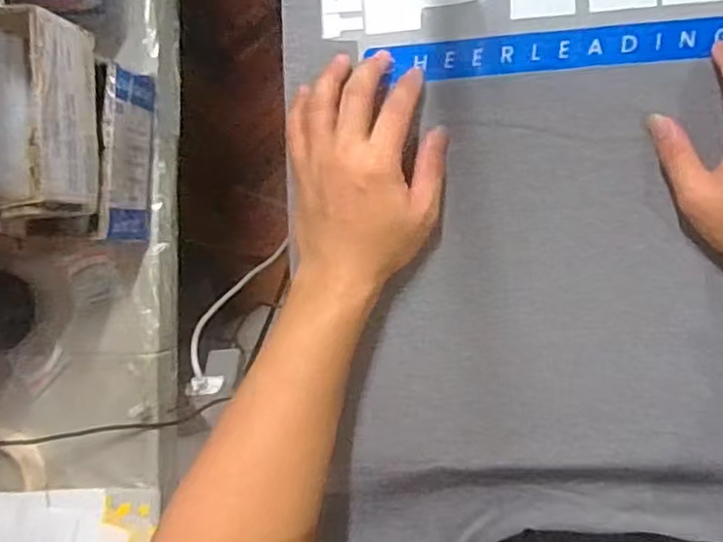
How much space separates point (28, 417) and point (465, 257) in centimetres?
48.7

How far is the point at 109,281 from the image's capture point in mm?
662

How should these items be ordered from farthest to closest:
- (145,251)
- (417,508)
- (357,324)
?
(145,251) → (417,508) → (357,324)

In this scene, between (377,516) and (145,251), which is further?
(145,251)

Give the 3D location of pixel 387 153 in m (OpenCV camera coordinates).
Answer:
(0.017, -0.076, 0.414)

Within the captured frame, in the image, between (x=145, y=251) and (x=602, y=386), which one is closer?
(x=602, y=386)

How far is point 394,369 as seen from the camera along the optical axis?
0.464m

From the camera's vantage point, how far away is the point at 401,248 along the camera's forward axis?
1.406 feet

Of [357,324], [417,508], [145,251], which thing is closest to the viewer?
[357,324]

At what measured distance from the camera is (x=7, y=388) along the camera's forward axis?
0.690 m

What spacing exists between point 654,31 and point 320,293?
0.287 meters

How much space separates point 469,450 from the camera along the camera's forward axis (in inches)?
18.18

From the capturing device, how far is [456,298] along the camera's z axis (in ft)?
1.497

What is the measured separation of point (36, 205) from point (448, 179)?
30.1cm

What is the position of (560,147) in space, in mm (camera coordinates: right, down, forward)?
(137, -85, 435)

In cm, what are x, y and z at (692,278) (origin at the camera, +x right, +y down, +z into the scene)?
(22.1, 0.5, 42.2)

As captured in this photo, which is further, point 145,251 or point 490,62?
point 145,251

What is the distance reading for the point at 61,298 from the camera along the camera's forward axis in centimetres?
67.6

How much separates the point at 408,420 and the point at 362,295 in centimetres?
10.1

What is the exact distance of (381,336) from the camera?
468mm

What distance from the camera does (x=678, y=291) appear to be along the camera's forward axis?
424mm

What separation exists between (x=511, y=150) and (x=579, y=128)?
0.159 feet

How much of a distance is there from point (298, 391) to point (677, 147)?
28.6 centimetres
